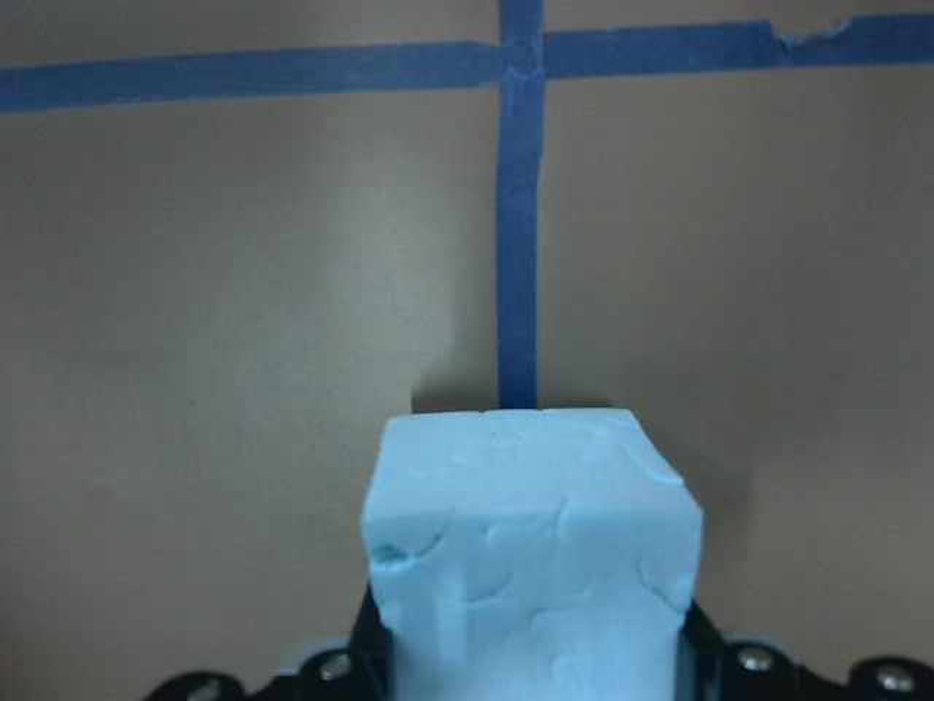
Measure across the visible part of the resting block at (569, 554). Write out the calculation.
Actual size ≈ 5.7 cm
Edges: (368, 554), (699, 554)
Size in the image = 699 - 368 = 331 px
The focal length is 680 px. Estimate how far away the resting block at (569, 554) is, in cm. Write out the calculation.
Depth = focal length · actual size / size in the image = 680 · 5.7 / 331 = 11.7 cm
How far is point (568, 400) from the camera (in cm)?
17.7
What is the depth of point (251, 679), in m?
0.215
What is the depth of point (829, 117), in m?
0.151
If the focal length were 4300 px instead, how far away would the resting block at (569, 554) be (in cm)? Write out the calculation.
Depth = focal length · actual size / size in the image = 4300 · 5.7 / 331 = 74.0 cm
